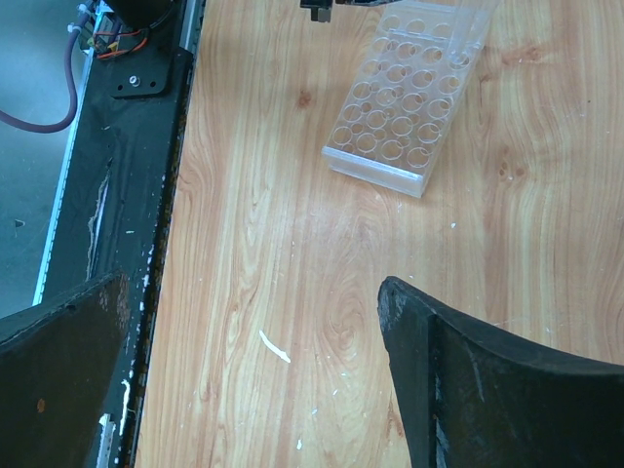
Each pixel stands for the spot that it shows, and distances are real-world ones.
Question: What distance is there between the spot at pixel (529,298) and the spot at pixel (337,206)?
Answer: approximately 14.6 centimetres

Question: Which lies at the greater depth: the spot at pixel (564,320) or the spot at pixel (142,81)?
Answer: the spot at pixel (142,81)

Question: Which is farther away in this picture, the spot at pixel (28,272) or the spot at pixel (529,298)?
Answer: the spot at pixel (28,272)

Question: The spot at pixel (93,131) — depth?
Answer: approximately 41.2 centimetres

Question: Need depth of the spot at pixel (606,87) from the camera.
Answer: approximately 30.8 centimetres

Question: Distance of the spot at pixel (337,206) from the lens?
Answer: approximately 33.6 centimetres

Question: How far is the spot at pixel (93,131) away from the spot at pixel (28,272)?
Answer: approximately 15.9 centimetres

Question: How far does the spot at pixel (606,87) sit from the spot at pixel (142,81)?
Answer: approximately 38.7 centimetres

